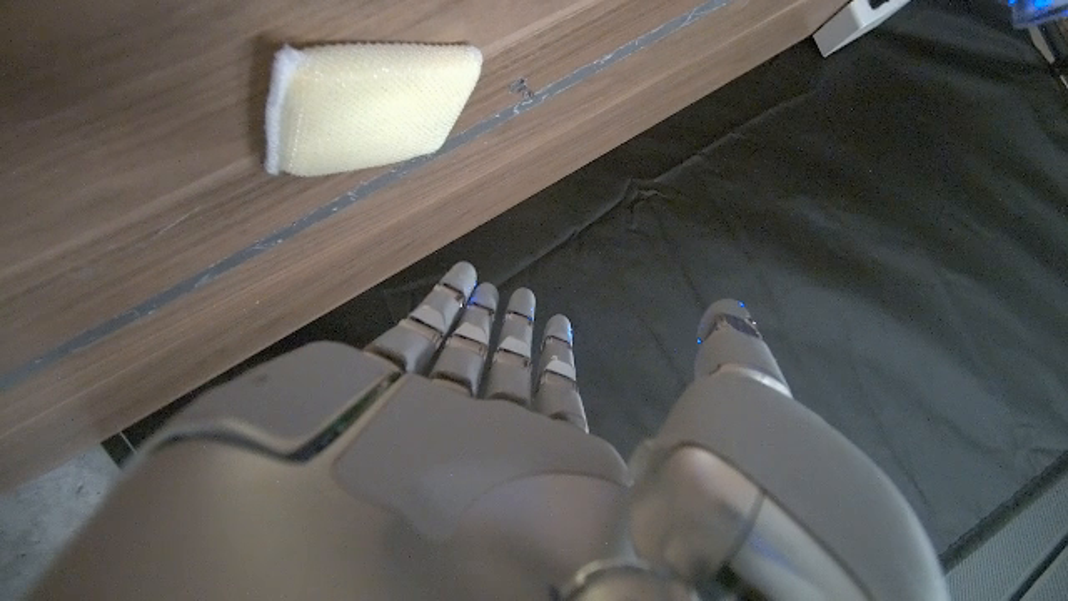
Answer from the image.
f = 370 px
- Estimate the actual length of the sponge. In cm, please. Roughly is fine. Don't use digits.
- Ten centimetres
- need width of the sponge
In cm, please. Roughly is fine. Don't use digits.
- Six centimetres
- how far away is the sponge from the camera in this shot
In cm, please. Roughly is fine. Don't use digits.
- Eighteen centimetres
